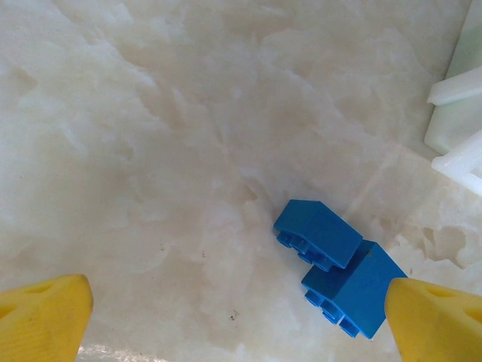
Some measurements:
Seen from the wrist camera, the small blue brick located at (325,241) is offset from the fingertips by 4.2 cm to the right.
